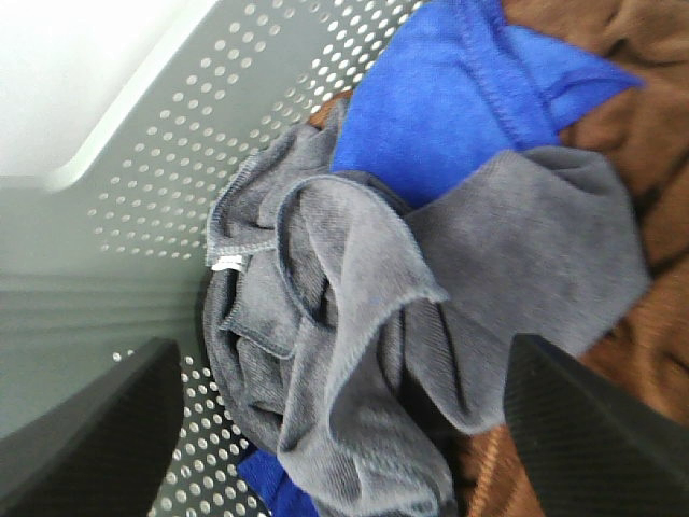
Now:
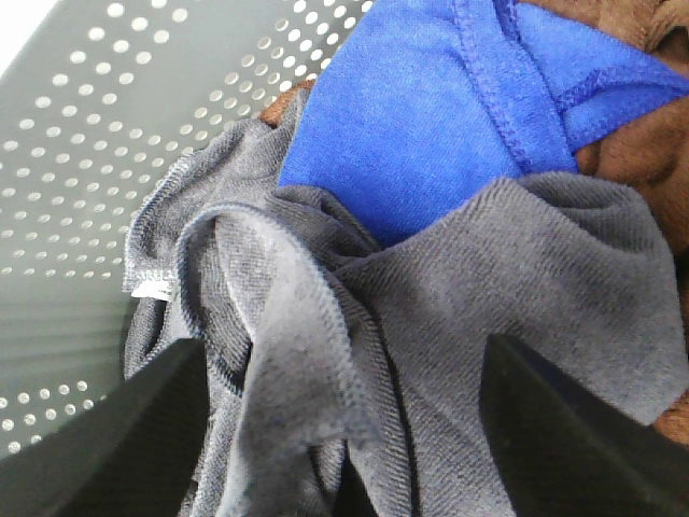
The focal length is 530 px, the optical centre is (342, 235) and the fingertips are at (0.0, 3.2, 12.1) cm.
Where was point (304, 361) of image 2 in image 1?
[388, 265]
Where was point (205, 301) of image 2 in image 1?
[292, 254]
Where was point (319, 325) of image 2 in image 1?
[396, 243]
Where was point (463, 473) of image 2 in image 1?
[492, 360]
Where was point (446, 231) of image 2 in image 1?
[469, 186]
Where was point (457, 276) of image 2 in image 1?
[479, 217]
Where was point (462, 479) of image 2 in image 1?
[491, 364]
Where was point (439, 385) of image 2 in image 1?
[471, 299]
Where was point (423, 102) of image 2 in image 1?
[441, 102]
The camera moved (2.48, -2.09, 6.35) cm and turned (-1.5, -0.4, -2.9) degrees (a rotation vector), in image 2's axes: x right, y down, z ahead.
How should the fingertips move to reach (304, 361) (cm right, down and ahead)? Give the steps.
In image 1: (388, 265)
Lens distortion: small
Corrected for the turn = (388, 265) rotated by (1.5, 0.4, 2.9) degrees = (390, 253)
Disparity in y = 253 − 361 = -108 px
Pixels from centre = 253 − 235 = 18 px
Depth = (focal length × move down − pixels from centre × move ahead) / disparity = (530 × (-2.09) − 18 × 6.35) / (-108) = (-1107.7 − 114.3) / (-108) = -1222 / (-108) = 11.3 cm
Right of the camera = (x − centre x) × depth / focal length = (304 − 342) × 11.3 / 530 = -0.8 cm
Down from the camera = (y − centre y) × depth / focal length = (361 − 235) × 11.3 / 530 = 2.7 cm
Offset = (right, down, depth) − fingertips = (-0.8, 2.7, 11.3) − (0.0, 3.2, 12.1) = (-0.8, -0.5, -0.8) cm
If I closed now, would that point be between the fingertips? yes
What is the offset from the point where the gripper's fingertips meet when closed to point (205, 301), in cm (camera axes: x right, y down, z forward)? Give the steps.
In image 1: (292, 254)
Lens distortion: small
Corrected for the turn = (292, 254) rotated by (1.5, 0.4, 2.9) degrees = (295, 238)
Disparity in x = 295 − 205 = 90 px
Pixels from centre = 295 − 342 = -47 px
Depth = (focal length × move right − pixels from centre × move ahead) / disparity = (530 × 2.48 − (-47) × 6.35) / 90 = (1314.4 − (-298.45)) / 90 = 1612.85 / 90 = 17.9 cm
Right of the camera = (x − centre x) × depth / focal length = (205 − 342) × 17.9 / 530 = -4.6 cm
Down from the camera = (y − centre y) × depth / focal length = (301 − 235) × 17.9 / 530 = 2.2 cm
Offset = (right, down, depth) − fingertips = (-4.6, 2.2, 17.9) − (0.0, 3.2, 12.1) = (-4.6, -1.0, 5.8) cm
If I closed now, would that point be between the fingertips? no
